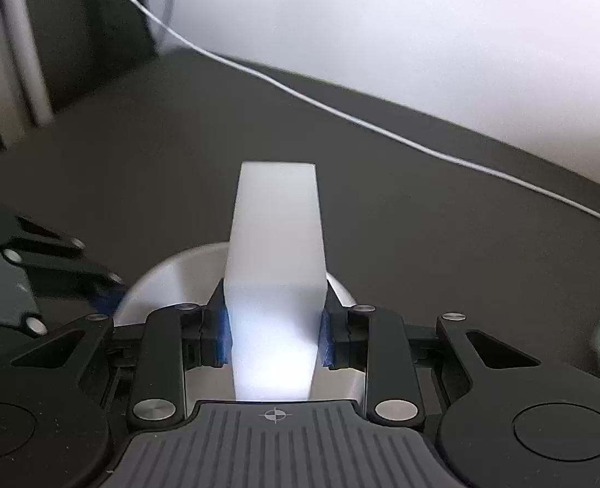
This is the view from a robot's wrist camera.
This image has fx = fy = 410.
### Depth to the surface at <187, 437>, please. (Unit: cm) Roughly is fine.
5 cm.

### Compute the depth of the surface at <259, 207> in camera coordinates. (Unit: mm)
122 mm.

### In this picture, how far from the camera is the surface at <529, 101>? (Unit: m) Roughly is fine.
0.33 m.

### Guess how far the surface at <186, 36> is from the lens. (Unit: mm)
493 mm.

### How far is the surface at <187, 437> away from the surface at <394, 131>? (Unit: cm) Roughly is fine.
36 cm.

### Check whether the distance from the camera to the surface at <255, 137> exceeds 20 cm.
Yes.

